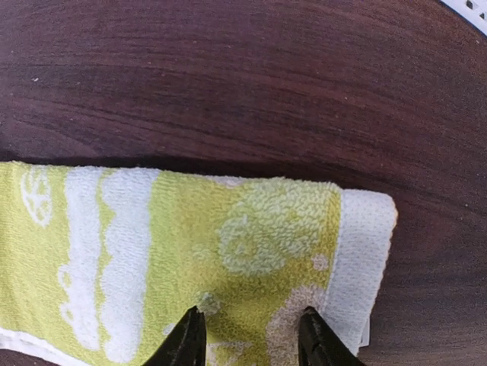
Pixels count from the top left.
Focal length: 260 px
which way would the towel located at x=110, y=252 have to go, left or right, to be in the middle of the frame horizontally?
right

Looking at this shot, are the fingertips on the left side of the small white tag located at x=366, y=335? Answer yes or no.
yes

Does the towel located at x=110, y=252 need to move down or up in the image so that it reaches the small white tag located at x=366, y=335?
down

